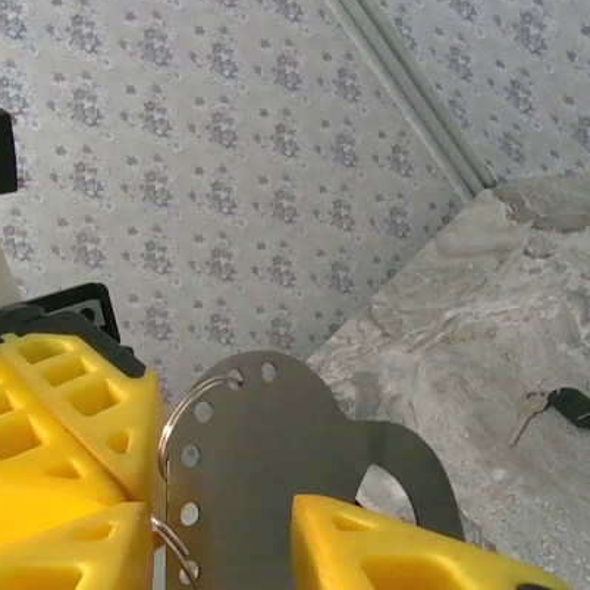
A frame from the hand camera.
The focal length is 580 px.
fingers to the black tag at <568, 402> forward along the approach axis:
10.6 in.
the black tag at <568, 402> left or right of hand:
Right.
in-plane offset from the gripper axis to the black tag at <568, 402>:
Right 10.0 in, down 6.4 in.
